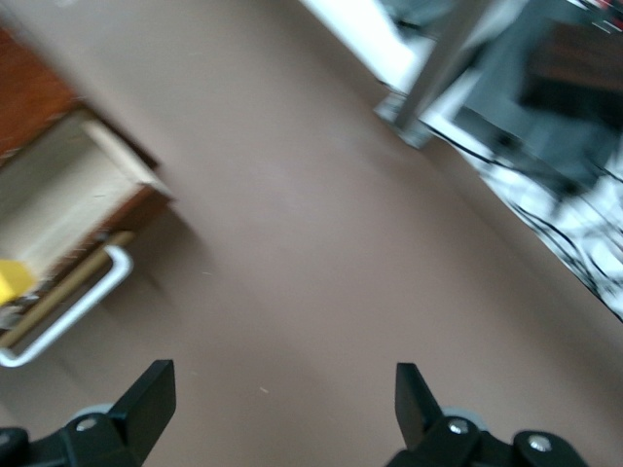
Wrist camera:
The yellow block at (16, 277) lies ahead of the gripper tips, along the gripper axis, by 23 centimetres.
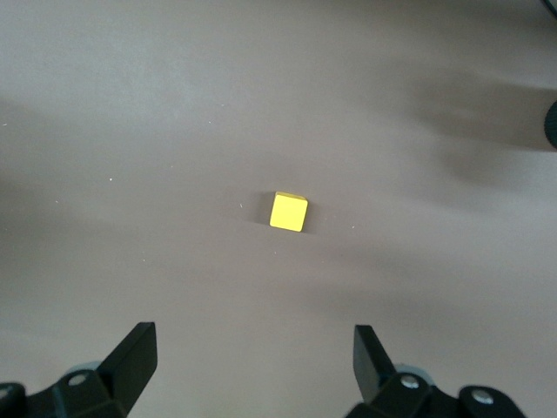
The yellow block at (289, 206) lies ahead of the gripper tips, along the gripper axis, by 36 centimetres.
